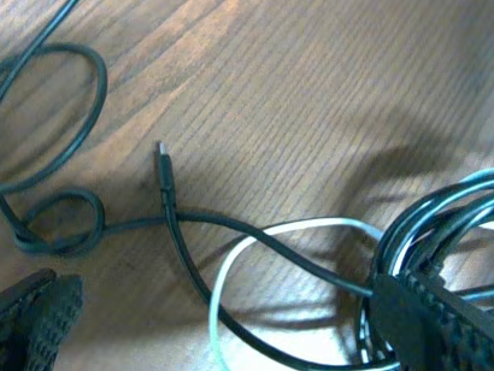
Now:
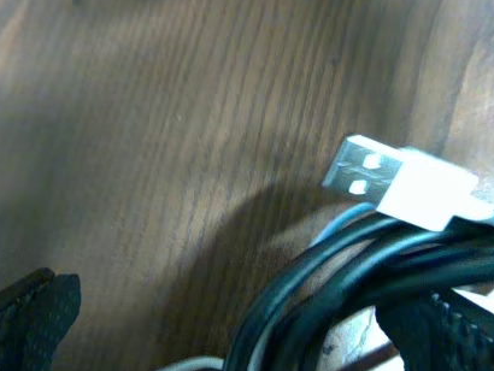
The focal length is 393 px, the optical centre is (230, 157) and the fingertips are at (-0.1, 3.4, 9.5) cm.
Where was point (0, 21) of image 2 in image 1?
out of view
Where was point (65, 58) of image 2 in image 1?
[301, 14]
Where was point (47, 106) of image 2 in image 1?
[281, 39]
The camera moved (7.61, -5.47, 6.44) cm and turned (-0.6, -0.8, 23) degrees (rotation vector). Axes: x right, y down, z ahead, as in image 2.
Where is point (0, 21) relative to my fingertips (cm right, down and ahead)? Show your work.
Same point in image 1: out of view, so can't triangulate
Estimated depth ≈ 16.8 cm
Right of the camera = (x - centre x) · depth / focal length = (0 - 230) · 16.8 / 393 = -9.8 cm
Down from the camera = (y - centre y) · depth / focal length = (21 - 157) · 16.8 / 393 = -5.8 cm
From the fingertips = (right, down, depth) - fingertips = (-9.8, -5.8, 16.8) - (-0.1, 3.4, 9.5) = (-9.7, -9.2, 7.3) cm
Between the fingers? no
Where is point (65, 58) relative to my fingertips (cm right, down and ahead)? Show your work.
Same point in image 1: (301, 14)
Lens distortion: small
Without the rotation = (301, 14) rotated by (0.6, 0.8, -23) degrees = (244, -8)
Shift in x = 244 - 65 = 179 px
Pixels from centre = 244 - 230 = 14 px
Depth = (focal length · move right - pixels from centre · move ahead) / shift = (393 · 7.61 - 14 · 6.44) / 179 = (2990.73 - 90.16) / 179 = 2900.57 / 179 = 16.2 cm
Right of the camera = (x - centre x) · depth / focal length = (65 - 230) · 16.2 / 393 = -6.8 cm
Down from the camera = (y - centre y) · depth / focal length = (58 - 157) · 16.2 / 393 = -4.1 cm
From the fingertips = (right, down, depth) - fingertips = (-6.8, -4.1, 16.2) - (-0.1, 3.4, 9.5) = (-6.7, -7.5, 6.7) cm
Between the fingers? no
